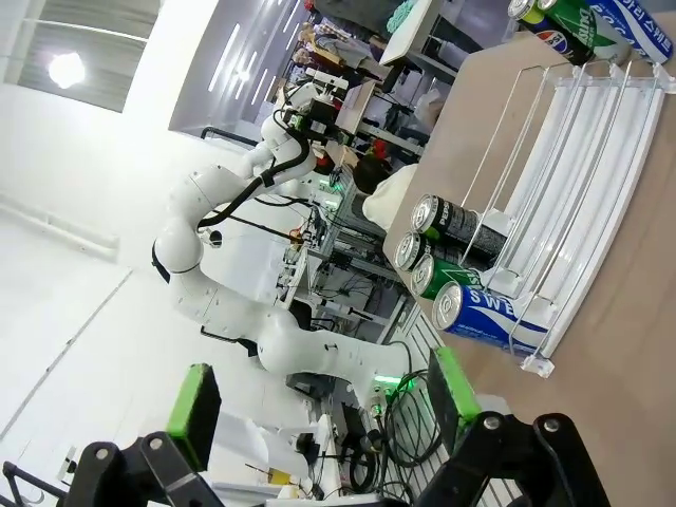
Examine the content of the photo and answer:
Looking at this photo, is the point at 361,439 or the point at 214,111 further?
the point at 214,111

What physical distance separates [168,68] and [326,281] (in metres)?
2.90

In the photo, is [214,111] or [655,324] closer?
[655,324]

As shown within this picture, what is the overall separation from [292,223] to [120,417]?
2201 millimetres

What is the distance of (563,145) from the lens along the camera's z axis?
0.45m

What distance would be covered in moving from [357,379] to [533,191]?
63.7 centimetres

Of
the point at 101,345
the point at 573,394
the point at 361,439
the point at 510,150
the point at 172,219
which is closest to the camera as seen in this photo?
the point at 573,394

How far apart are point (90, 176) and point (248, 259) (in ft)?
7.79

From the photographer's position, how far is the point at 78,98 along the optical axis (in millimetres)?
3385

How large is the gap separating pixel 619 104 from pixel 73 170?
15.604 feet

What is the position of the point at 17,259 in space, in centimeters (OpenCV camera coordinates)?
(-337.0, -3.7, 301.5)

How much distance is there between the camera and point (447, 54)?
3258 millimetres

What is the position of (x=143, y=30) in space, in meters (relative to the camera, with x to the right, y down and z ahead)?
(-2.208, -2.632, 3.371)

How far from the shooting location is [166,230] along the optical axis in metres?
0.82

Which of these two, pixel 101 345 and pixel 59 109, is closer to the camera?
pixel 101 345

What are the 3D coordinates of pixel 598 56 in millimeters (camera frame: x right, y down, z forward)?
(349, -277, 375)

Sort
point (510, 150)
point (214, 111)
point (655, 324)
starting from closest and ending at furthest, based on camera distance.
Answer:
point (655, 324) < point (510, 150) < point (214, 111)

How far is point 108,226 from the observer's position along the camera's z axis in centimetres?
382.9

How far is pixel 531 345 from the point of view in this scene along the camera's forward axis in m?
0.38

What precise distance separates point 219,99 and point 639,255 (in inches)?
201.39

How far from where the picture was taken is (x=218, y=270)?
295.7cm

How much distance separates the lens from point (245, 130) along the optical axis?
193.74 inches

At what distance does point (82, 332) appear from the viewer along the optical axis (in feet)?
9.14
